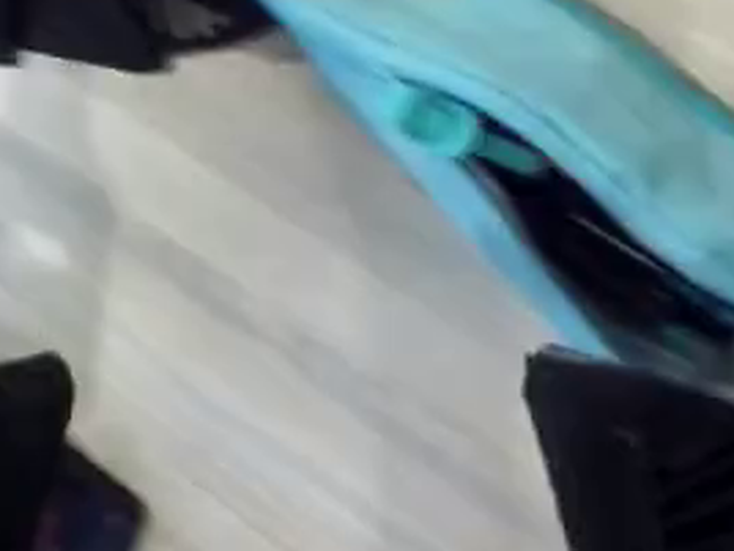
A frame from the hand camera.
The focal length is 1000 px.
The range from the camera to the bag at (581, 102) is 12.9 inches.
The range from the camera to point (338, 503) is 19.6 inches.
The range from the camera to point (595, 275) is 14.6 inches.
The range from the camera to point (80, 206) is 21.0 inches.
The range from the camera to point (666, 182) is 12.4 inches.
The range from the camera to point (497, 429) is 17.8 inches.
